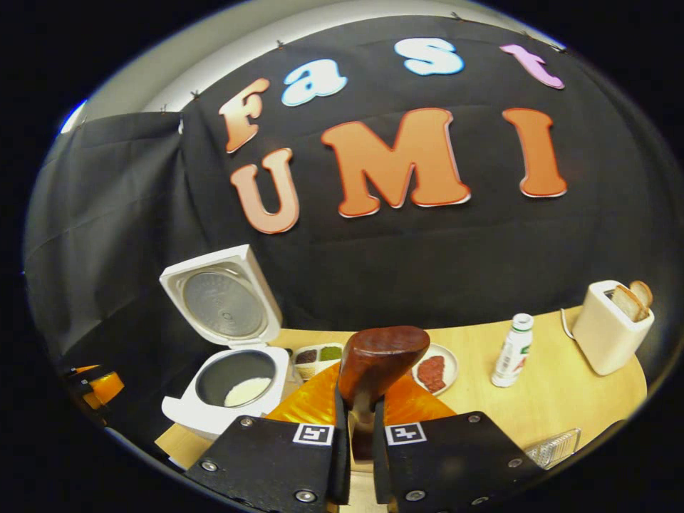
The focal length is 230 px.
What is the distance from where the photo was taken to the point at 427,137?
486mm

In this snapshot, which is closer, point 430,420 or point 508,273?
point 430,420

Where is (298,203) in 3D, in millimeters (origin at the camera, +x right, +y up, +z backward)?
(-133, 184, -673)

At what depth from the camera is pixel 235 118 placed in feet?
2.02

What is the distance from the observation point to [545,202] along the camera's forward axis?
16.45 inches

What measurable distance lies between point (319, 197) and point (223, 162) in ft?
1.42

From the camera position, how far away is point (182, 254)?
0.84 meters

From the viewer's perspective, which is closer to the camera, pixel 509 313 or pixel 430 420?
pixel 430 420

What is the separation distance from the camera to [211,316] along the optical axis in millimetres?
430

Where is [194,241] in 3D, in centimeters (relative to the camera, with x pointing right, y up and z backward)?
(-60.0, 7.4, -79.0)

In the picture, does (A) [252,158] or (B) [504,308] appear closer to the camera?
(B) [504,308]

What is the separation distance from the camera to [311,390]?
0.320 feet

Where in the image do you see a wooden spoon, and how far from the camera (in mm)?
(375, 363), 72 mm

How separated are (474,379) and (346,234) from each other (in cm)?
54.6

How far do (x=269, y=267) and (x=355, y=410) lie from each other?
76.0cm

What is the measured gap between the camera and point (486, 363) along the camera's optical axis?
1.289 feet

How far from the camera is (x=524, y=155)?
0.40 metres

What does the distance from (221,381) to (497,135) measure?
3.185 ft
